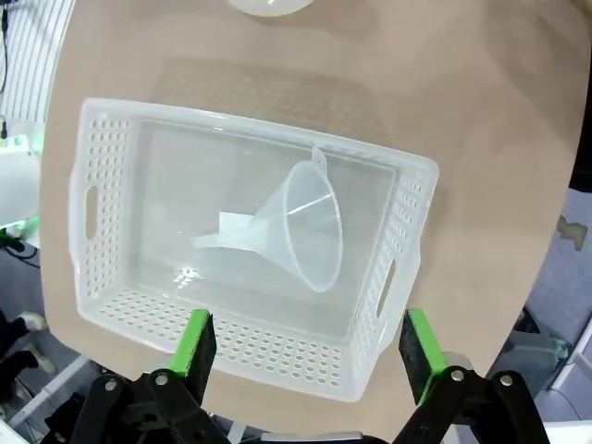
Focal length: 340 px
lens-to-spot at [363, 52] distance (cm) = 26.3
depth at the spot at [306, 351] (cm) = 31.7
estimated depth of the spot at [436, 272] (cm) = 30.5
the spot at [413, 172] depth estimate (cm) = 24.7
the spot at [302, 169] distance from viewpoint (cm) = 29.7
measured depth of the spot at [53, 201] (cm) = 34.2
